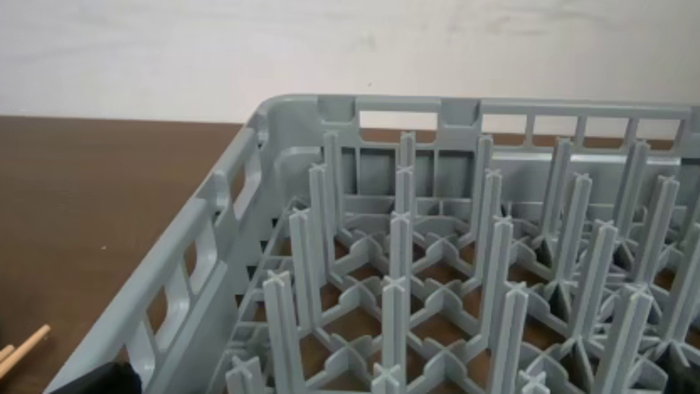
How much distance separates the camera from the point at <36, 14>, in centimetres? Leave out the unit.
63.0
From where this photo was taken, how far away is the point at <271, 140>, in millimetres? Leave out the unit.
419
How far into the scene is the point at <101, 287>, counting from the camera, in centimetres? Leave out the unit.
40.0
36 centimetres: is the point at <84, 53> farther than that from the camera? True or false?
True
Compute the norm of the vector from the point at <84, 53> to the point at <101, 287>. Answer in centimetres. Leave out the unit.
35.6
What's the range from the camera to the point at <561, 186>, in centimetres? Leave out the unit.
41.1
